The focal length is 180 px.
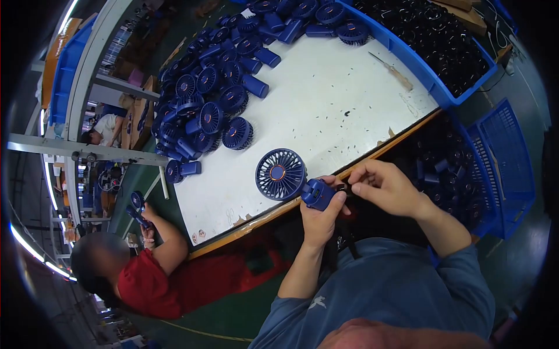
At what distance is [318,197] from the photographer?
280mm

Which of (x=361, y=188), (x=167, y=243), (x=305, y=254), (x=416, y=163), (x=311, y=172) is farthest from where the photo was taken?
(x=416, y=163)

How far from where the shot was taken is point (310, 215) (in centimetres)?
30.1

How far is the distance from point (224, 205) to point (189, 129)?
0.27 metres

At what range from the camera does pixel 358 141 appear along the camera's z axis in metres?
0.36

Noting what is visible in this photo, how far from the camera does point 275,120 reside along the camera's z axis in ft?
1.47

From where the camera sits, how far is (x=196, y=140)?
519 mm

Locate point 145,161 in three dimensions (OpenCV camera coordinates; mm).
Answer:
(-555, -45, 567)

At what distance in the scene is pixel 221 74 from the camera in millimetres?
492

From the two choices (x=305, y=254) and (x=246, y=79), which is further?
(x=246, y=79)

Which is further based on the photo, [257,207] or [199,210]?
[199,210]

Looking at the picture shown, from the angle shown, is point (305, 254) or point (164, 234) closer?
point (305, 254)

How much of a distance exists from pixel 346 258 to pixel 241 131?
17.11 inches

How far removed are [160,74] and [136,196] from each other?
90.3 centimetres

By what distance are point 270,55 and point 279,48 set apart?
6.0cm

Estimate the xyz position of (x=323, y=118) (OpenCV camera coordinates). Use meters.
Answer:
(0.094, -0.125, 0.397)

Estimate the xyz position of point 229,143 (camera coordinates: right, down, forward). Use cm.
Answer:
(-14.1, -7.8, 45.7)

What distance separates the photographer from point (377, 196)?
248 mm

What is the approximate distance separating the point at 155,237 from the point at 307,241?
0.85 meters

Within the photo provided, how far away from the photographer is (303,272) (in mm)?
338

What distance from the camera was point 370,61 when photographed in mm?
352

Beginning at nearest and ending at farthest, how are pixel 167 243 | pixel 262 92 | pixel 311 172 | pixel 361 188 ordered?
pixel 361 188
pixel 311 172
pixel 262 92
pixel 167 243

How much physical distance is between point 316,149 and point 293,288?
0.33 metres
